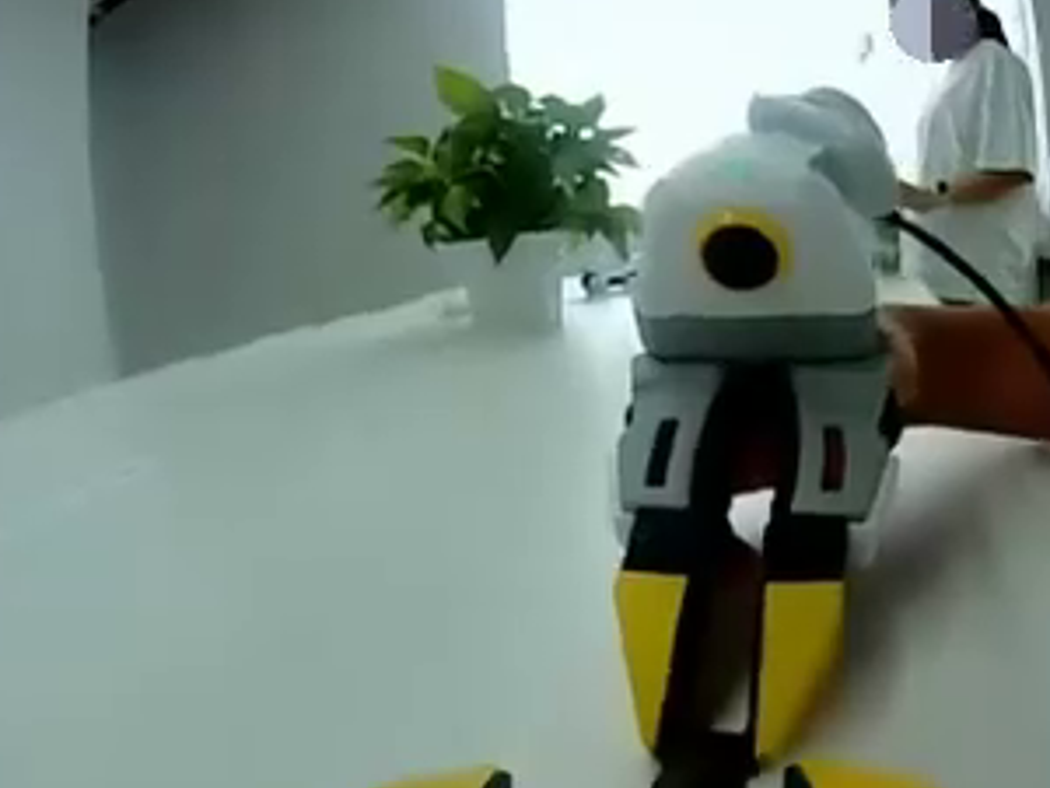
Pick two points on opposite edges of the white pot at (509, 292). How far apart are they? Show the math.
Real size ≈ 13.2 cm
Edges: (460, 281), (561, 281)
Size in pixels = 561 - 460 = 101 px
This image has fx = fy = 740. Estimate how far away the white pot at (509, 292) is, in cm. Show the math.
Depth = focal length × real size / size in pixels = 740 × 13.2 / 101 = 96.7 cm
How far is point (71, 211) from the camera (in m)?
2.20
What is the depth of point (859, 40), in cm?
201.8
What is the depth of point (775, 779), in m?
0.16
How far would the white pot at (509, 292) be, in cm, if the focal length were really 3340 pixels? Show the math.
Depth = focal length × real size / size in pixels = 3340 × 13.2 / 101 = 436.5 cm
